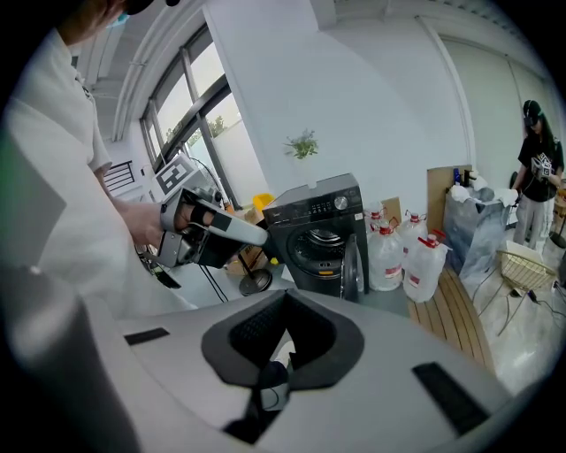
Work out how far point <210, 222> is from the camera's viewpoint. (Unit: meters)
0.158 meters or so.

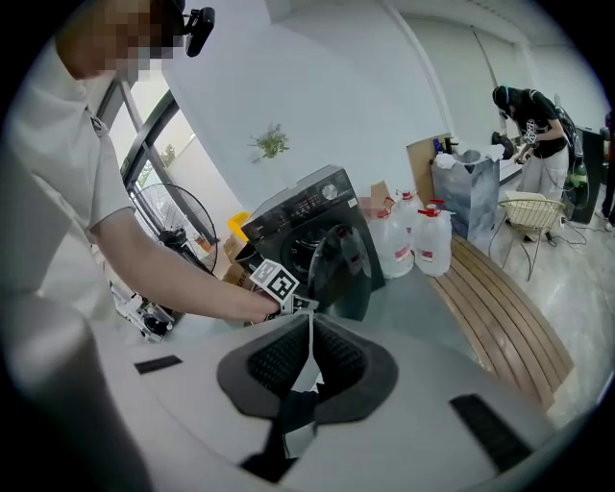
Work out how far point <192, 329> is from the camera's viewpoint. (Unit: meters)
1.753 meters or so.

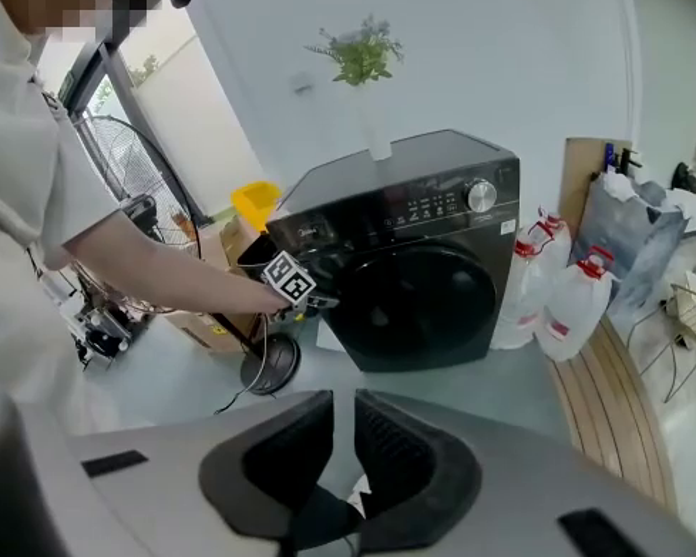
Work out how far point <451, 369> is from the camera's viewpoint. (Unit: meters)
0.875 meters or so.

